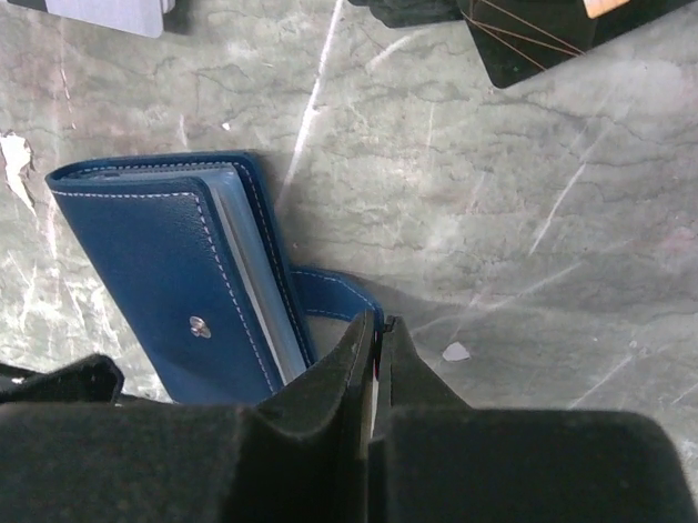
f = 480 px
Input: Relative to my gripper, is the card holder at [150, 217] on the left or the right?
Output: left
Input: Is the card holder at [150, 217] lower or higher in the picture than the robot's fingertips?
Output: higher
